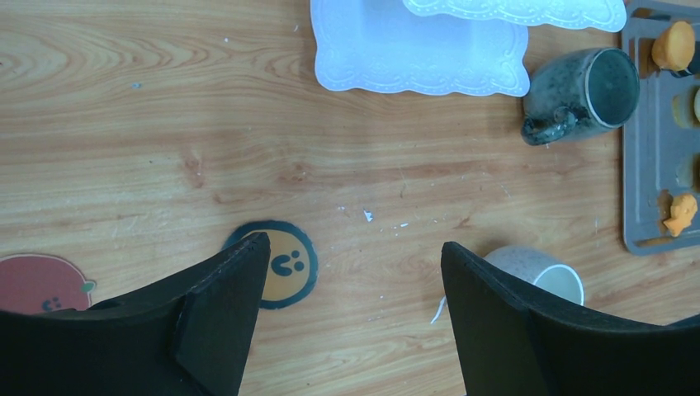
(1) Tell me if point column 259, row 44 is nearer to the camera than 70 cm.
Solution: Yep.
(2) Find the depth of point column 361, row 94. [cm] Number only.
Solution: 35.5
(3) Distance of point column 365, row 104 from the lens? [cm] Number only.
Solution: 35.6
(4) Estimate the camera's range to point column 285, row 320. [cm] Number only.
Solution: 33.9
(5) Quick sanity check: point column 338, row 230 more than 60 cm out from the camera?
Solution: Nope.
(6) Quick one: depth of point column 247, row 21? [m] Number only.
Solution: 0.315
